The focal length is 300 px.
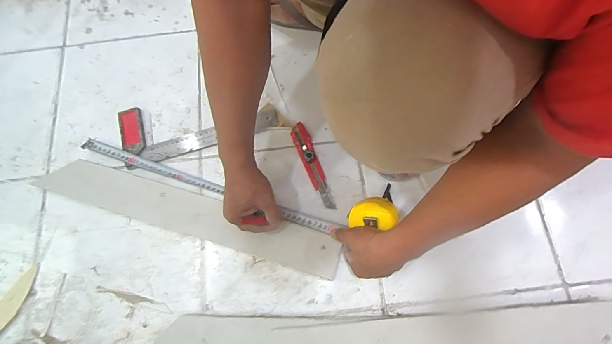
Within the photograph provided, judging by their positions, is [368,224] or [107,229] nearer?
[368,224]

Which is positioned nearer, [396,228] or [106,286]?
[396,228]

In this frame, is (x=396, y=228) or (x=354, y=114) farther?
(x=396, y=228)

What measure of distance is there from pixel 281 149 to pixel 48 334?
492 millimetres

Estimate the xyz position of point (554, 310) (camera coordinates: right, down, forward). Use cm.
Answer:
(38.0, 21.2, 45.3)

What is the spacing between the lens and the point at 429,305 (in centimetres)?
47.8

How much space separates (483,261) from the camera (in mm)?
487

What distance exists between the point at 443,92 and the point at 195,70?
56.0cm

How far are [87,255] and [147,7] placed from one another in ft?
1.742

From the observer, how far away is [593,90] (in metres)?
0.202

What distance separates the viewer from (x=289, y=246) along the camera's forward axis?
0.499 m

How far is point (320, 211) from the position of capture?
0.527 meters

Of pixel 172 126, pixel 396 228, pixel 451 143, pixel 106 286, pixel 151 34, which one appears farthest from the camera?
pixel 151 34

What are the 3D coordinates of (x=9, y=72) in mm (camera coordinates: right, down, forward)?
(-605, -203, 606)

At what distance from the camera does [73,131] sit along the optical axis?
1.920 ft

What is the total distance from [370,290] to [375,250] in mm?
131

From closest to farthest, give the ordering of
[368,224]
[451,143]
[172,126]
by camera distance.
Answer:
[451,143]
[368,224]
[172,126]

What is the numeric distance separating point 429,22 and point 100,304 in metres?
0.610

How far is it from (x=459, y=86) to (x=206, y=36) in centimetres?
28.1

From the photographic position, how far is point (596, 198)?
51.9 cm

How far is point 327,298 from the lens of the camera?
19.30 inches

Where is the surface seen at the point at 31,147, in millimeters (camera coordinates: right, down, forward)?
(-532, -48, 575)

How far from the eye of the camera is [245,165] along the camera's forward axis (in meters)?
0.423
